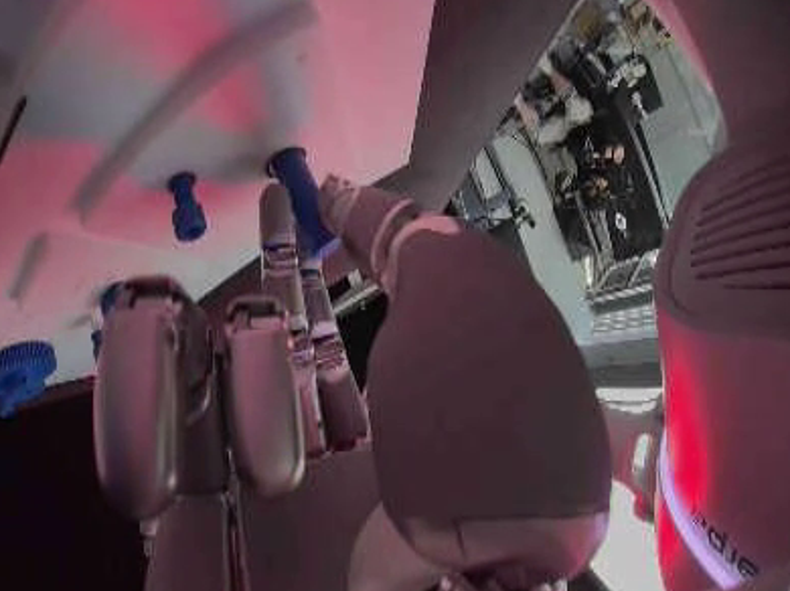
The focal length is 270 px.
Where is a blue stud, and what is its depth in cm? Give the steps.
Location: (189, 217)
Endpoints: (183, 172), (191, 238)
Apparent span = √((191 − 183)² + (238 − 172)²) = 66 px
Physical span ≈ 2.3 cm
Distance = focal length × physical span ÷ apparent span = 270 × 2.3 ÷ 66 = 9.4 cm
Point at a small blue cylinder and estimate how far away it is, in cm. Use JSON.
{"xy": [290, 166], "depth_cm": 11.8}
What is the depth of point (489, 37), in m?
0.126
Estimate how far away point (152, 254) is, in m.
0.120
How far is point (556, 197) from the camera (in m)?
2.560
